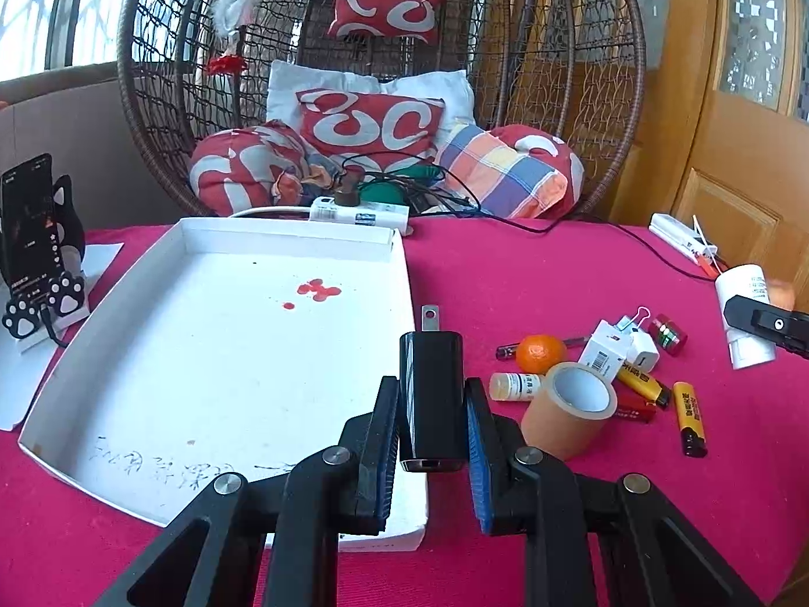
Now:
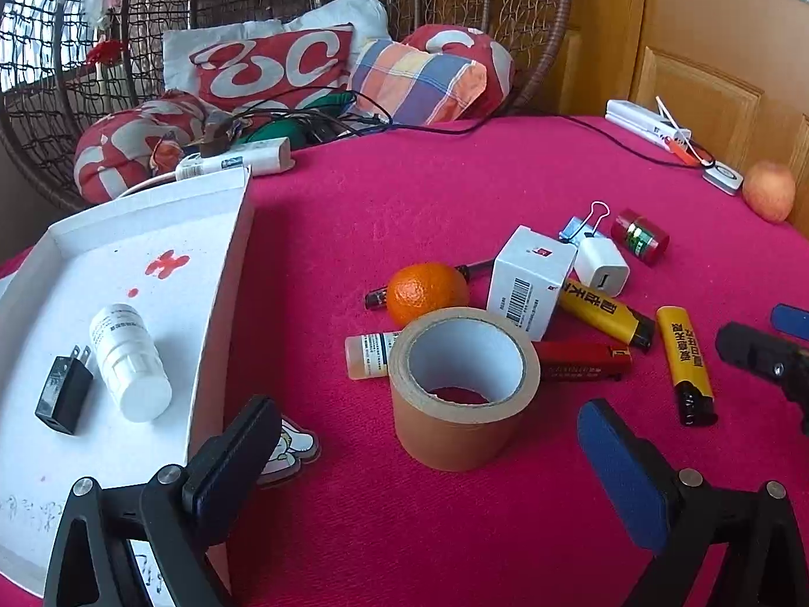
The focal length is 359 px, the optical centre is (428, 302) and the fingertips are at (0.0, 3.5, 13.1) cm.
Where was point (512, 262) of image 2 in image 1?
[599, 341]
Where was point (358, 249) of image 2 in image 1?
[479, 315]
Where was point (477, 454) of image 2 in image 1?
[577, 447]
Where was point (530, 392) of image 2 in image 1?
[612, 410]
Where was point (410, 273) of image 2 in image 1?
[538, 339]
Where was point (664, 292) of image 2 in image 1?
[680, 373]
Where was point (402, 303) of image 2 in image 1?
[533, 357]
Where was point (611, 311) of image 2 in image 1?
[646, 380]
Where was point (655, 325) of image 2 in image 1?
[671, 393]
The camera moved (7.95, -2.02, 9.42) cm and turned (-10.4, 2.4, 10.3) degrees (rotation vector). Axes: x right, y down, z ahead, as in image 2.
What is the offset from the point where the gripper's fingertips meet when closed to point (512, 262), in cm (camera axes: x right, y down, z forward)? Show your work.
Match in image 1: (599, 341)
Lens distortion: too large to triangulate
Depth by eye: about 15.5 cm
Right of the camera = (x - centre x) * depth / focal length = (512 - 428) * 15.5 / 359 = 3.6 cm
Down from the camera = (y - centre y) * depth / focal length = (262 - 302) * 15.5 / 359 = -1.7 cm
From the fingertips = (right, down, depth) - fingertips = (3.6, -1.7, 15.5) - (0.0, 3.5, 13.1) = (3.6, -5.2, 2.4) cm
Is that point where the fingertips would close? no
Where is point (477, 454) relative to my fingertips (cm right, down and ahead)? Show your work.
Match in image 1: (577, 447)
Lens distortion: too large to triangulate
Depth by eye: about 12.3 cm
Right of the camera: about 1.8 cm
Down from the camera: about 5.6 cm
From the fingertips = (right, down, depth) - fingertips = (1.8, 5.6, 12.3) - (0.0, 3.5, 13.1) = (1.8, 2.1, -0.8) cm
Is that point where the fingertips would close? maybe
